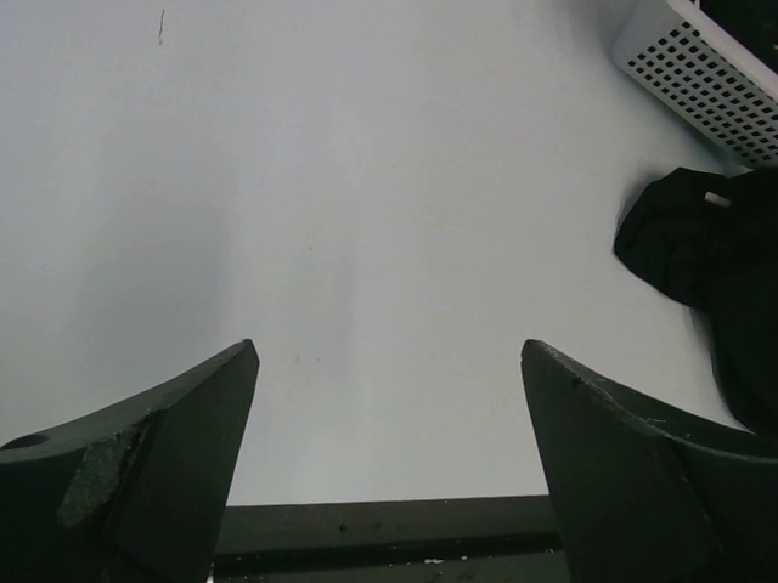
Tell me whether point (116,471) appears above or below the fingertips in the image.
below
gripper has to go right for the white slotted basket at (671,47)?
yes
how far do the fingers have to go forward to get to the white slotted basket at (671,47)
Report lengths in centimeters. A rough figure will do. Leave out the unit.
33
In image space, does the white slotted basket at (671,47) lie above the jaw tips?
yes
